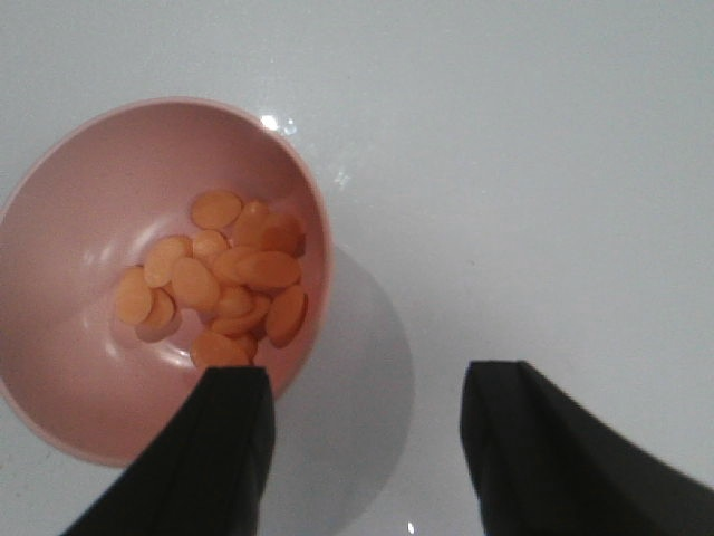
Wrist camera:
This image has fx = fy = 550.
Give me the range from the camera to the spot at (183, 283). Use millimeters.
237

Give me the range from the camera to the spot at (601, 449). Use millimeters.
78

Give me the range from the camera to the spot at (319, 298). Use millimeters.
192

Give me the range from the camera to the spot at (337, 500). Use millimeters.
228

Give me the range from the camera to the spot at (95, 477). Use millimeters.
244

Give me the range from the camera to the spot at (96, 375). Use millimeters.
223

